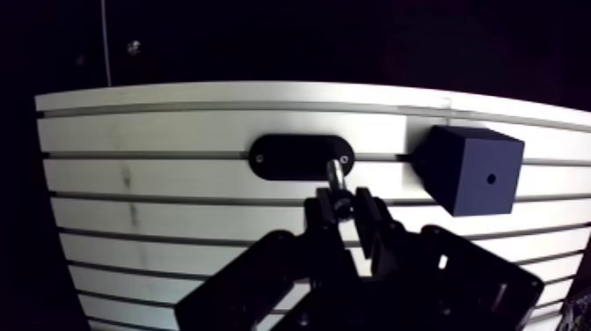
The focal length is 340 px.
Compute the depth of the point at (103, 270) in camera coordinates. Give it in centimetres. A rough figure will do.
around 38 cm
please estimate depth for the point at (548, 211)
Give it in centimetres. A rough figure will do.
around 36 cm
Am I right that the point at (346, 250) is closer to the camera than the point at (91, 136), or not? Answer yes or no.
yes
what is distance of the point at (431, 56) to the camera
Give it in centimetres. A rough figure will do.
around 31 cm
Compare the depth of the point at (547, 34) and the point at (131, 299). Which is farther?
the point at (131, 299)
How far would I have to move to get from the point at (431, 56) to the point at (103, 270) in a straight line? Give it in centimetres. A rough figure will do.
around 47 cm
